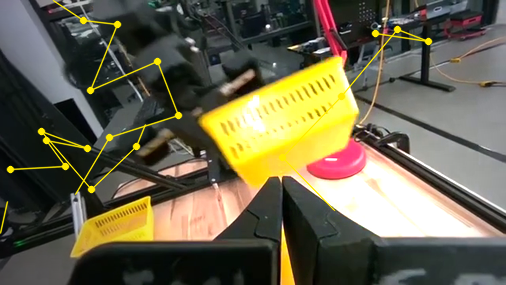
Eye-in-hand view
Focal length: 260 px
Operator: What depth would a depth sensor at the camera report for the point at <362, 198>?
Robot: I'd estimate 0.53 m.
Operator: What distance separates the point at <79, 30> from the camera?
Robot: Its depth is about 3.12 m.
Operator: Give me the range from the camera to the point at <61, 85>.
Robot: Roughly 2.97 m from the viewpoint.
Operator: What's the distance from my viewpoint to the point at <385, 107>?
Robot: Somewhere near 2.87 m.
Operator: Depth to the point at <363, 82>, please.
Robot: Depth: 3.48 m.
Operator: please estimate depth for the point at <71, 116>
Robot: Its depth is about 3.17 m.
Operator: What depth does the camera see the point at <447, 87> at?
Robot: Roughly 2.89 m from the viewpoint.
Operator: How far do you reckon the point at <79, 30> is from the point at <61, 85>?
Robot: About 0.74 m.
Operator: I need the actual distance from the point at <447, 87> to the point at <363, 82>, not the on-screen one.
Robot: ~0.95 m
